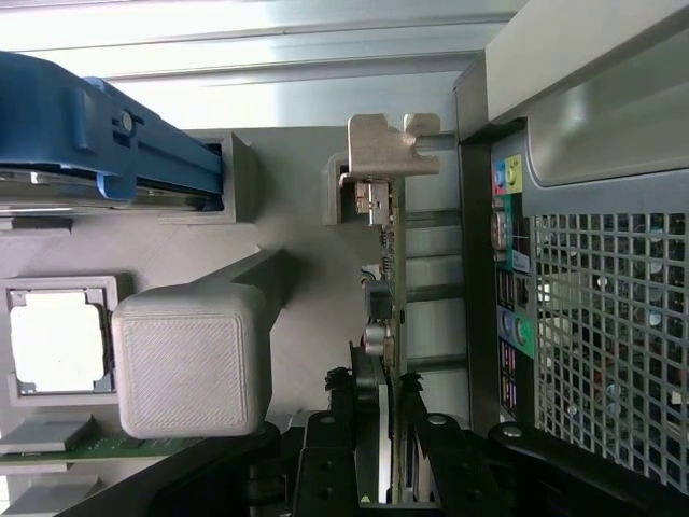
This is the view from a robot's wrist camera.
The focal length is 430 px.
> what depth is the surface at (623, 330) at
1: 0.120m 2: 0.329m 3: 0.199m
1
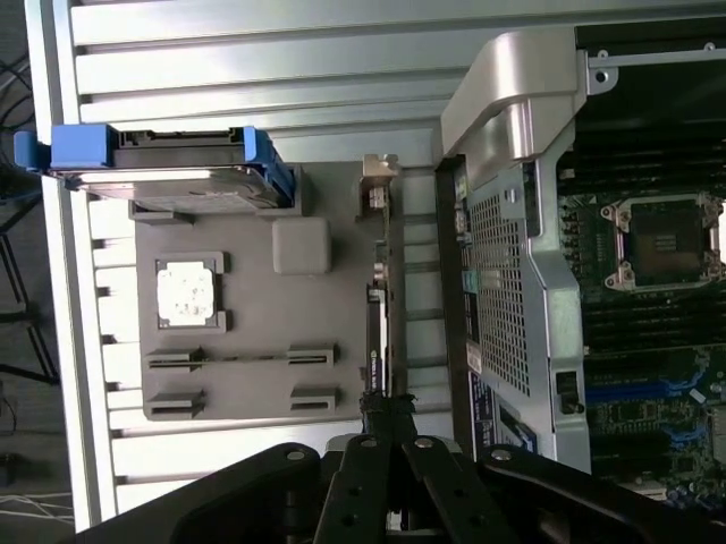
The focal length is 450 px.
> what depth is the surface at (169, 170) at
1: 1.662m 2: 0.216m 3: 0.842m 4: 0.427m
2
